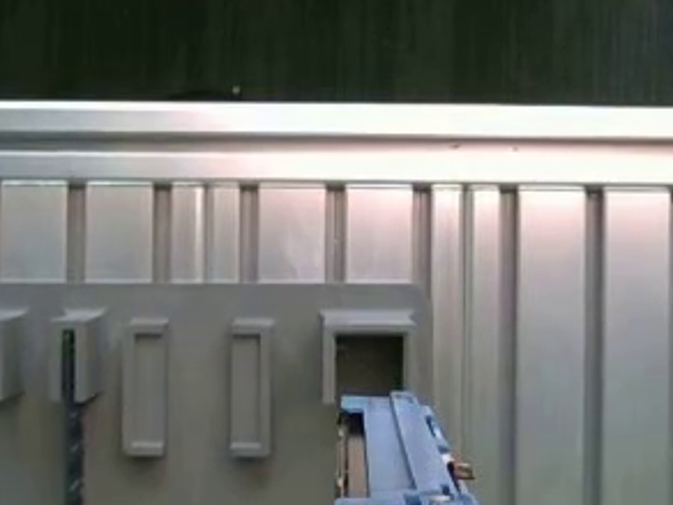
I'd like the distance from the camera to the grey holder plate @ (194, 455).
41.2 centimetres
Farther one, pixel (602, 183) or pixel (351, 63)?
pixel (351, 63)
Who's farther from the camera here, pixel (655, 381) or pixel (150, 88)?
pixel (150, 88)
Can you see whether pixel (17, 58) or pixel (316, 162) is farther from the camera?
pixel (17, 58)
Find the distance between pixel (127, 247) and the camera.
41.9 centimetres
